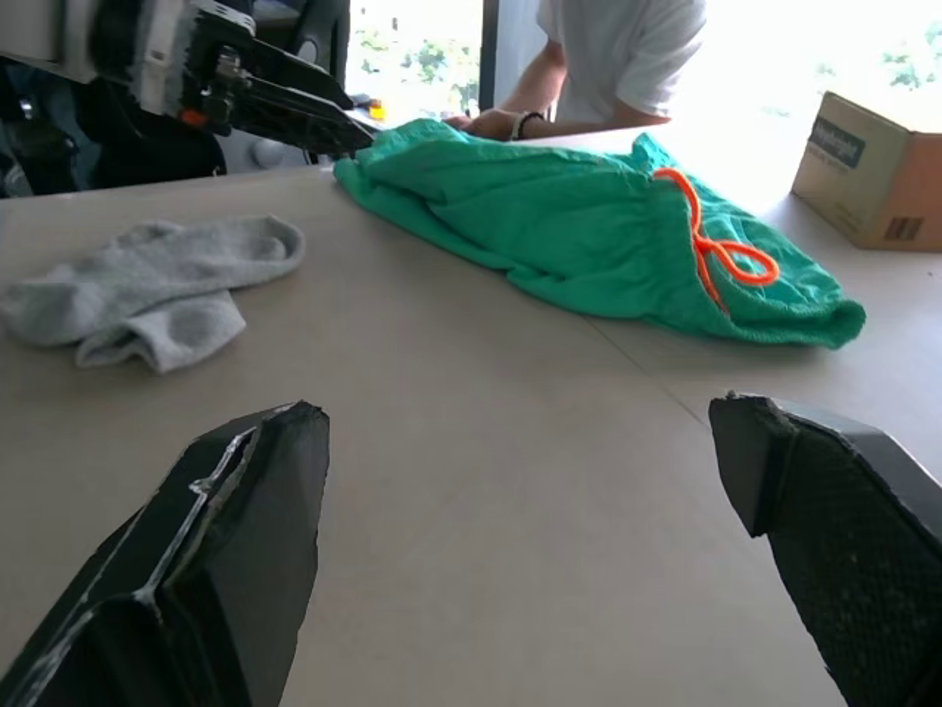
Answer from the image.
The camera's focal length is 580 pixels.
what depth is the shorts at [589, 236] at
1: 23.1 cm
2: 37.3 cm
3: 8.8 cm
4: 14.3 cm
Answer: 2
How far apart are the shorts at [589, 236] and the socks at [153, 287] in real space, point to point?
1: 27.3 cm
2: 15.4 cm
Answer: 1
Along whichever side is longest, how long is the shorts at [589, 236]?
1: 54.9 cm
2: 79.2 cm
3: 26.4 cm
4: 38.1 cm
Answer: 4
